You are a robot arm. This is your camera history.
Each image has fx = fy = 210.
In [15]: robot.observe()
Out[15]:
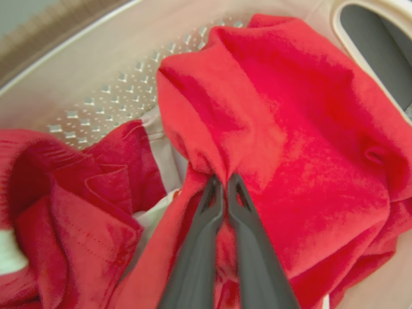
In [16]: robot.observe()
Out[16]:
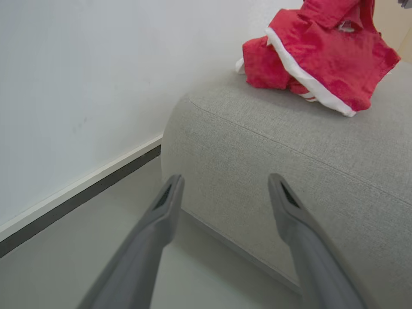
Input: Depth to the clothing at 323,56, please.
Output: ~27.7 centimeters
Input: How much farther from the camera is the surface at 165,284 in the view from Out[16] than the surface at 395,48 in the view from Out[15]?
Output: 16.6 centimeters
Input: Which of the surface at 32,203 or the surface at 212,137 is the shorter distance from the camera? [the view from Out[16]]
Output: the surface at 212,137
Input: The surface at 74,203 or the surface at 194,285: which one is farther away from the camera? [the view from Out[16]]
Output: the surface at 74,203
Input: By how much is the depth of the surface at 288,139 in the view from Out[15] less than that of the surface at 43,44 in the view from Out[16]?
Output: 22.3 centimeters
